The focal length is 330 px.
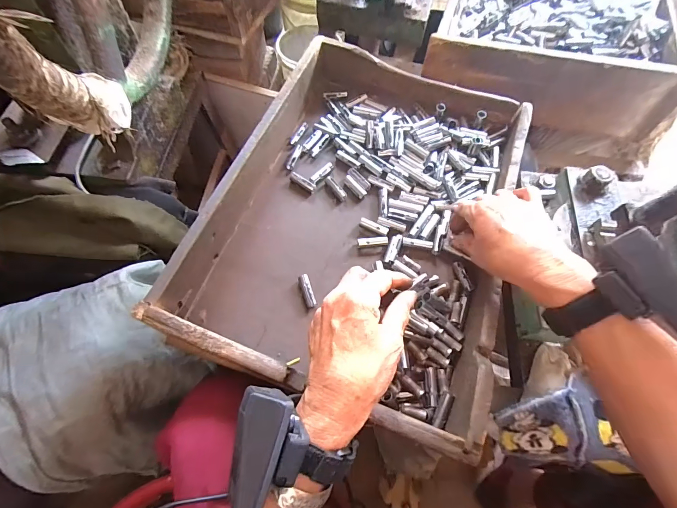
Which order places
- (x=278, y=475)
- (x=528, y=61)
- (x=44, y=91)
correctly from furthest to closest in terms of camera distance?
(x=528, y=61) → (x=44, y=91) → (x=278, y=475)

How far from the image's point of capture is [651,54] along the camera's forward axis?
1.630 feet

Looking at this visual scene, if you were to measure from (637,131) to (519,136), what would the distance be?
9.50 inches

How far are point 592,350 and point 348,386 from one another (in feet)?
0.616

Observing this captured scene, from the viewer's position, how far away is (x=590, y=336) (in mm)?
250

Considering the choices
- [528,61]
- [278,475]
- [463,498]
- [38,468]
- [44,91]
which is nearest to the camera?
[278,475]

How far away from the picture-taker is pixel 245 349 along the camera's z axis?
0.289 metres

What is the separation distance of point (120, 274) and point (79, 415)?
15.0 cm

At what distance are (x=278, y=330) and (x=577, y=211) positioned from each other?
0.376 meters

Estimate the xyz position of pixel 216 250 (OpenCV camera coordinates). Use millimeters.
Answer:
(-141, -4, 383)

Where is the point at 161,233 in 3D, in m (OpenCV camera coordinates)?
(-0.255, -0.029, 0.474)

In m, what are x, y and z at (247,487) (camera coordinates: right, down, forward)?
(-0.055, 0.141, 0.200)

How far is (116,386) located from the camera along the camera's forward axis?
1.137 ft

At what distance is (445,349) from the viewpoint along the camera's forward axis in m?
0.350

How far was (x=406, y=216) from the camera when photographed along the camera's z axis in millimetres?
425

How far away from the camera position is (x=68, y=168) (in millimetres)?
483

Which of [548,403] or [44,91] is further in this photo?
[548,403]

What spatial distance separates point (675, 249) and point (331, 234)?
1.301 feet

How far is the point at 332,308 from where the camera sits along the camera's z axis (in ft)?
0.869

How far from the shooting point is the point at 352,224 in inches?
16.89

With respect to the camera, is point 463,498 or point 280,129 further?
point 463,498

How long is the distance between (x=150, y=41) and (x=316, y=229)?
31.8cm
